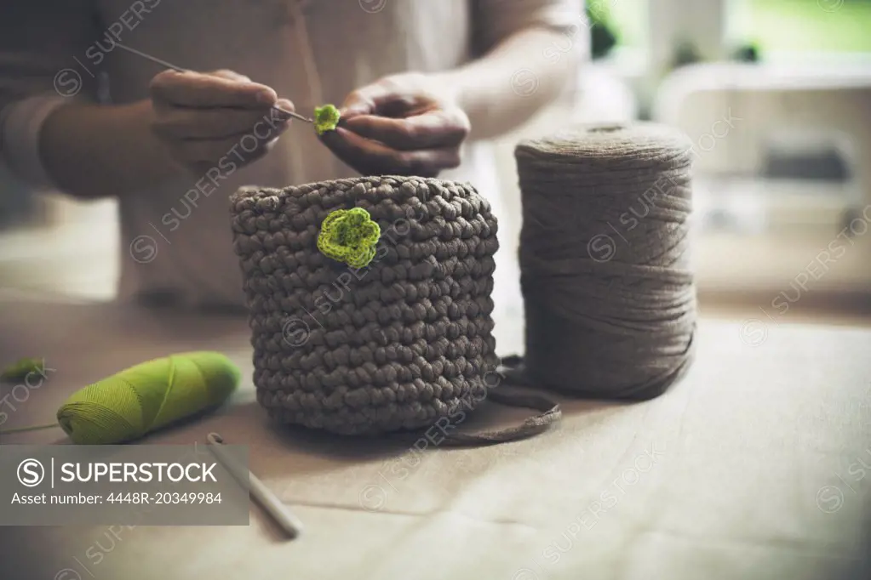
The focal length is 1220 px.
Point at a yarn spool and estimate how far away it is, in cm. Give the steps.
Pixel: (606, 261)
Opposite edges: (606, 127), (609, 396)
Size in the image = √((609 - 606)² + (396 - 127)²) = 269 px
Physical size ≈ 18.8 cm
Distance from the camera = focal length · physical size / size in the image = 1220 · 18.8 / 269 = 85.3 cm
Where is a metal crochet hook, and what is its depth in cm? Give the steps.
Pixel: (188, 71)
Opposite edges: (115, 42), (313, 121)
Size in the image = √((313 - 115)² + (121 - 42)²) = 213 px
Physical size ≈ 15.3 cm
Distance from the camera = focal length · physical size / size in the image = 1220 · 15.3 / 213 = 87.6 cm
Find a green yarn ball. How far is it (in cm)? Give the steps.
Pixel: (148, 396)
Opposite edges: (61, 426), (237, 367)
Size in the image = √((237 - 61)² + (426 - 367)²) = 186 px
Physical size ≈ 12.3 cm
Distance from the camera = focal length · physical size / size in the image = 1220 · 12.3 / 186 = 80.7 cm
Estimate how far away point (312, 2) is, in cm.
99.6
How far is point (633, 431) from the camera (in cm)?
80.8
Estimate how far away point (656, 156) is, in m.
0.833
